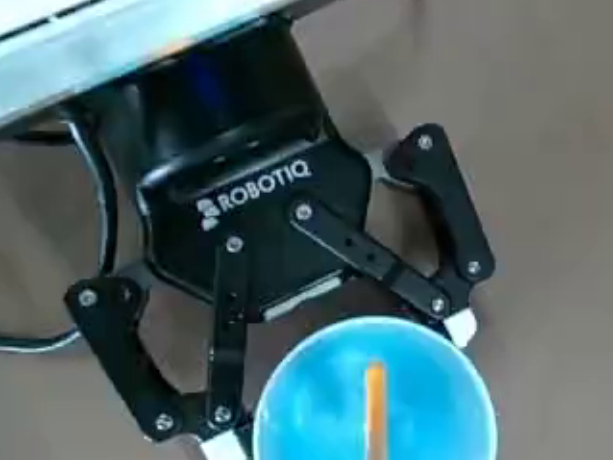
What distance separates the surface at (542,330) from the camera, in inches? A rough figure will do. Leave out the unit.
12
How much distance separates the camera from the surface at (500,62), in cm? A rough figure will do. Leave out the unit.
32
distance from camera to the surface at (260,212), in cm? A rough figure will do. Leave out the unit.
26
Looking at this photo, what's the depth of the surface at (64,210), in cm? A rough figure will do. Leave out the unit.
32
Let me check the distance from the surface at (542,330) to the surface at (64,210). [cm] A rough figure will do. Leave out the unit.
21
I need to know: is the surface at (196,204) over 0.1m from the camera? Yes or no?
yes
